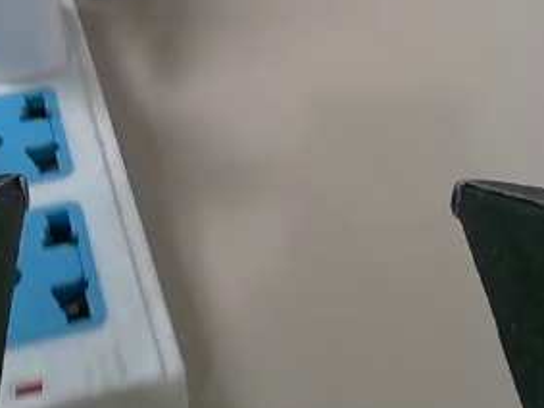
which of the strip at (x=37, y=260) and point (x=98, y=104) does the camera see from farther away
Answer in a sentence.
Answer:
Point (x=98, y=104) is deeper.
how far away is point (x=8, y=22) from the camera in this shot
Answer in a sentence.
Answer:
I'd estimate 17.7 centimetres.
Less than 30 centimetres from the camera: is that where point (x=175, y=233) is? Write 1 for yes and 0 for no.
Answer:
1
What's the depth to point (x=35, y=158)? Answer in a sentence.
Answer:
Its depth is about 17.7 centimetres.
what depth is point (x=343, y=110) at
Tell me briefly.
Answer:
Close to 23.5 centimetres.
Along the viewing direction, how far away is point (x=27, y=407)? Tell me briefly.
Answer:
12.8 centimetres.
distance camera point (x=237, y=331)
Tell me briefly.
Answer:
Estimated at 18.4 centimetres.
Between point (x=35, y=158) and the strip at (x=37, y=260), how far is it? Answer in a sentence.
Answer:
I'd say 3.3 centimetres.
